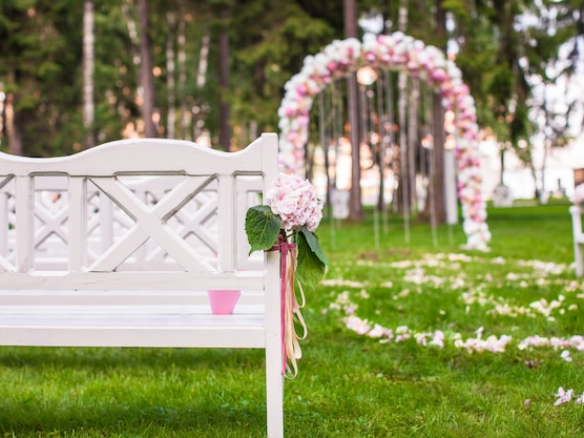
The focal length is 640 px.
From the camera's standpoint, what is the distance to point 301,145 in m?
11.1

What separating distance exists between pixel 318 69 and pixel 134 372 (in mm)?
8247

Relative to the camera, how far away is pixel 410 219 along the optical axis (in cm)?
2129

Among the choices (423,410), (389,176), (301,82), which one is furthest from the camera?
(389,176)

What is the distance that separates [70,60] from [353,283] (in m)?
20.3

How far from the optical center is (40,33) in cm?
2205

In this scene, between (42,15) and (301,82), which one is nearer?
(301,82)

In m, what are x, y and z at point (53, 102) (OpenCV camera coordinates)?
(-9.41, -4.59, 25.52)

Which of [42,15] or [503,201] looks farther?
[503,201]

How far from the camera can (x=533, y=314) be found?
4.65 metres

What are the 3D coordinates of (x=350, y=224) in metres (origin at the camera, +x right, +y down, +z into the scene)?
(1.69, 0.15, 18.63)

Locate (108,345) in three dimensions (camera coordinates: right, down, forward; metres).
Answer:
(-0.64, 0.44, 2.26)

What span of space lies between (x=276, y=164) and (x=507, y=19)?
18.0 m

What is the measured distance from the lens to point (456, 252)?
1008cm

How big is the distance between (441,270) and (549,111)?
1148 inches

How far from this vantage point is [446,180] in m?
17.8

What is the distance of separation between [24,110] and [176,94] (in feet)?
18.6

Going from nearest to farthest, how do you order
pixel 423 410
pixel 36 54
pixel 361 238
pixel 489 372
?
pixel 423 410 < pixel 489 372 < pixel 361 238 < pixel 36 54

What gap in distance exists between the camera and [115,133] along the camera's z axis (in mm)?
23770

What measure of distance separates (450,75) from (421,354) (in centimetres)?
829

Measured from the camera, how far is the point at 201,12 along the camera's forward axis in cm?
2108

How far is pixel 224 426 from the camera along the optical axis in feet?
8.31
